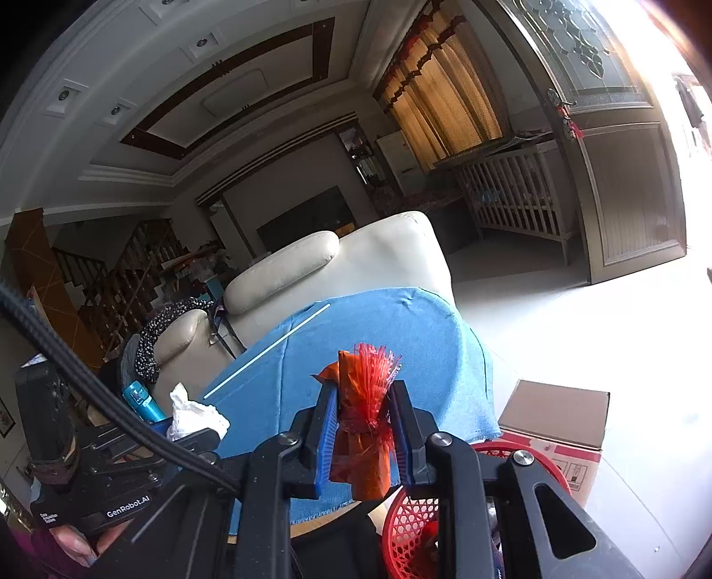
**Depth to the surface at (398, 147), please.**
401.5 centimetres

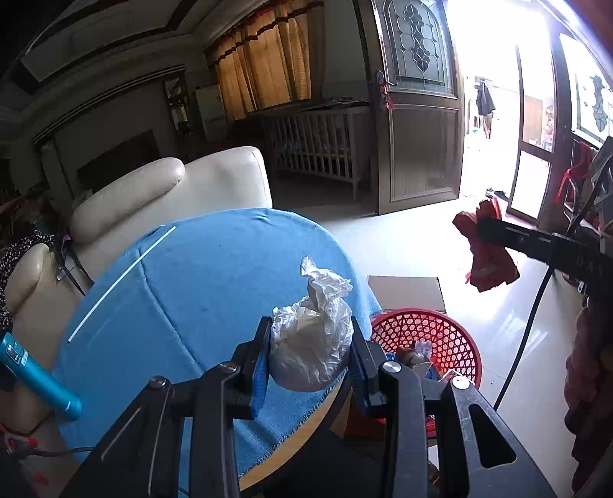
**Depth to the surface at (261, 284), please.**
46.8 centimetres

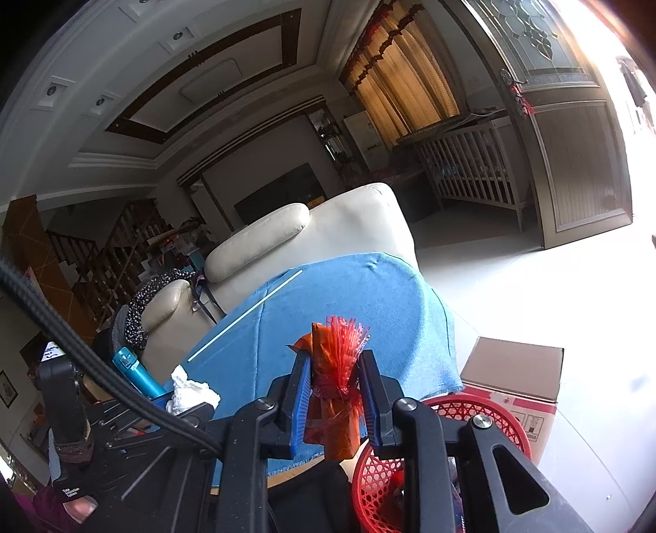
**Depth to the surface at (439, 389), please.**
37.9 centimetres

